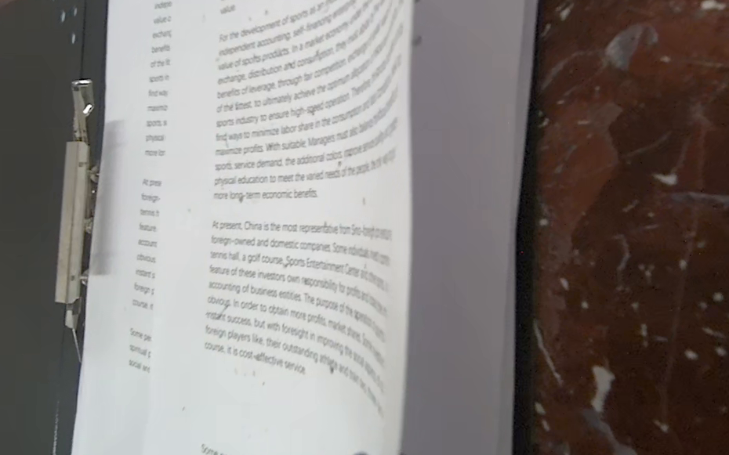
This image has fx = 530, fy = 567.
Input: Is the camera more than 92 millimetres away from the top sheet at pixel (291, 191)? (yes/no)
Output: yes
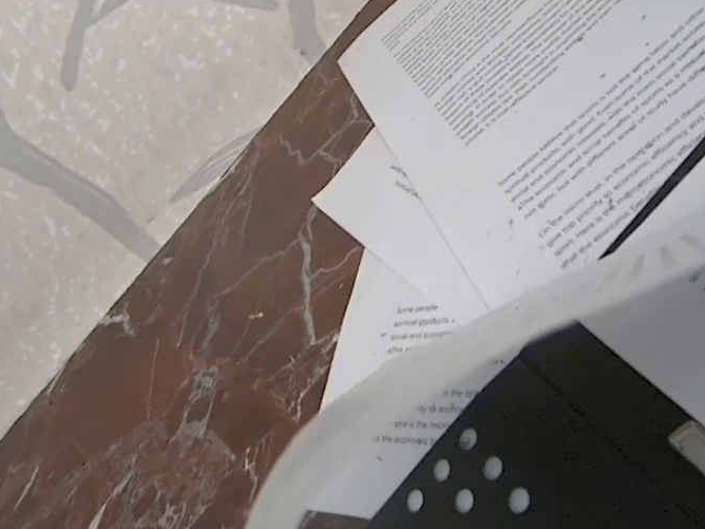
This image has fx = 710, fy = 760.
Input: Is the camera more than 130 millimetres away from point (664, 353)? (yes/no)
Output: yes
